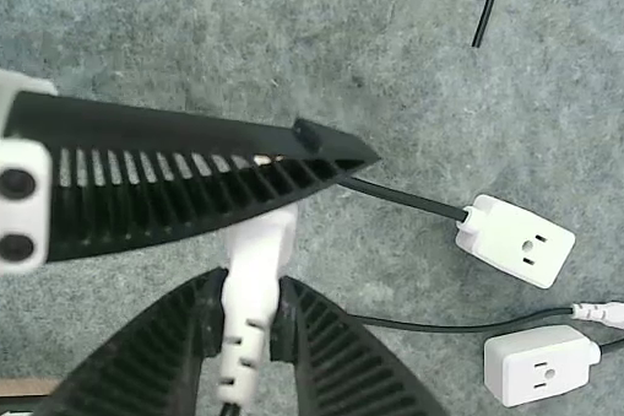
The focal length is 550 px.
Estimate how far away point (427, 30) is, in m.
0.249
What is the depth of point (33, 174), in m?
0.091
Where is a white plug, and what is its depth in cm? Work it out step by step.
Position in the image: (244, 334)
Edges: (222, 297), (278, 307)
Span in the image = sqrt((278 - 222)**2 + (307 - 297)**2) = 57 px
Real span ~ 1.1 cm
Depth = focal length * real span / span in the image = 550 * 1.1 / 57 = 10.6 cm
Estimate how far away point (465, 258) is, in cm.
27.6
